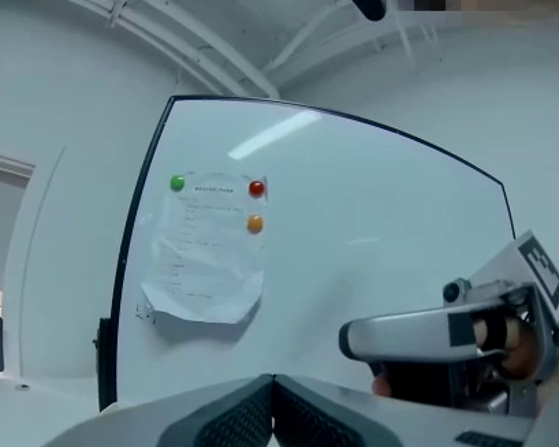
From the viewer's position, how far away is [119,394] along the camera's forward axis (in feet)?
0.791

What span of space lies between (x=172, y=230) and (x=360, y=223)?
38.0cm

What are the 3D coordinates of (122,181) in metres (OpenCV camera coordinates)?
(-0.844, -0.270, 0.979)

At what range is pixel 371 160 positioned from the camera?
1.675ft

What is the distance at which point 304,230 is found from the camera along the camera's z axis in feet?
1.343

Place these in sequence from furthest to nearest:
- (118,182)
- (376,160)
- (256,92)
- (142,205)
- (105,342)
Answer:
1. (256,92)
2. (118,182)
3. (376,160)
4. (142,205)
5. (105,342)

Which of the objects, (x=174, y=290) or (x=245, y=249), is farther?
(x=245, y=249)

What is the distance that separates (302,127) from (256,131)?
116 mm

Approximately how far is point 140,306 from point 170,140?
0.376 m

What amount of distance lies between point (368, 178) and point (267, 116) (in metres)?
0.288

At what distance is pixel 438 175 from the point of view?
1.796ft

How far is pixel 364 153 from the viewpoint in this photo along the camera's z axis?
516 mm

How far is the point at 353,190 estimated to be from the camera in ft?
1.524

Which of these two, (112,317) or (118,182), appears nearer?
(112,317)

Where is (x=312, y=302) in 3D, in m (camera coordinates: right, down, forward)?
(0.062, 0.144, 0.359)

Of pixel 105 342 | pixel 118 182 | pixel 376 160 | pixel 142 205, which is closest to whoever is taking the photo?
pixel 105 342

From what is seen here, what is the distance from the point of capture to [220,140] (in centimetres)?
46.7

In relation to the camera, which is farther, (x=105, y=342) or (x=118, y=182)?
(x=118, y=182)

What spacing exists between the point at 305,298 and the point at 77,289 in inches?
41.01

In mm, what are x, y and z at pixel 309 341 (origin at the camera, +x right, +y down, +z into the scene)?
(57, 210, 331)

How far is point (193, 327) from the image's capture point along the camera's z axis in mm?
312

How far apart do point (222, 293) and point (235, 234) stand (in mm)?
114

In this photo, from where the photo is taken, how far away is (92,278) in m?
0.746
